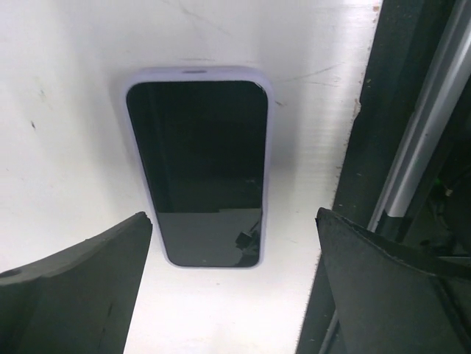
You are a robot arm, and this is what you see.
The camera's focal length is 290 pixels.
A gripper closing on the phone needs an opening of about 2.8 in.
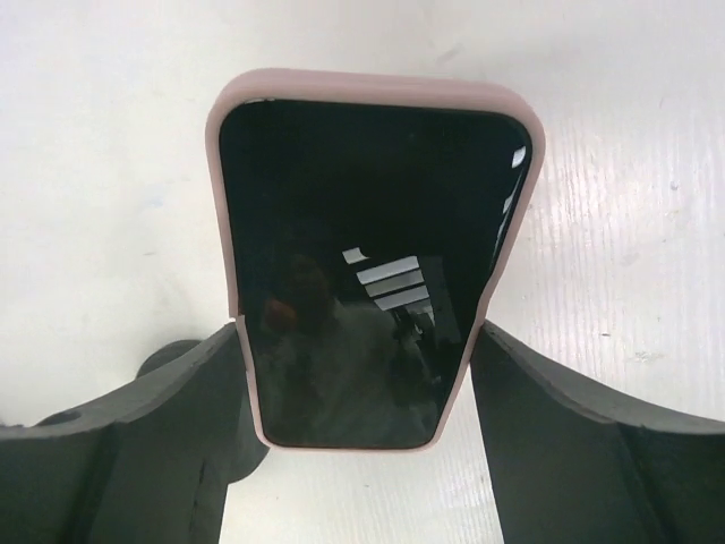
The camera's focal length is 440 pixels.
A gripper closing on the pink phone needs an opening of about 2.9 in.
